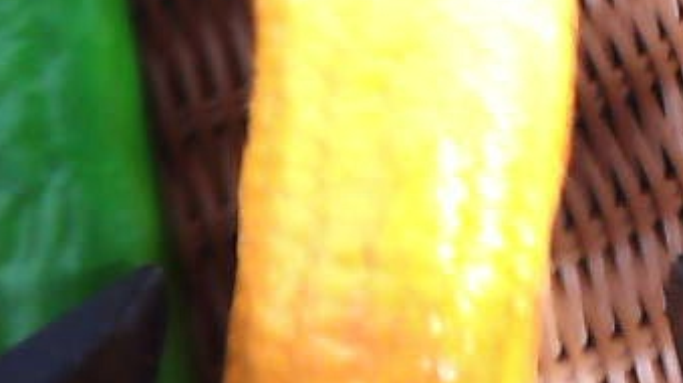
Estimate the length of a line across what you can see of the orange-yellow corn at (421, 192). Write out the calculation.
True size: about 4.6 cm
Endpoints: (240, 175), (559, 205)
Size in the image = sqrt((559 - 240)^2 + (205 - 175)^2) = 320 px
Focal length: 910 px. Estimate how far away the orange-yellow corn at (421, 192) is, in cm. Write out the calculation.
Depth = focal length * true size / size in the image = 910 * 4.6 / 320 = 13.1 cm
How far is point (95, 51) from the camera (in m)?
0.137
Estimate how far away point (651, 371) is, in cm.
16.9
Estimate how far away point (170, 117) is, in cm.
16.0
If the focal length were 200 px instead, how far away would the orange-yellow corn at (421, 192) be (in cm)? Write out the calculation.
Depth = focal length * true size / size in the image = 200 * 4.6 / 320 = 2.9 cm
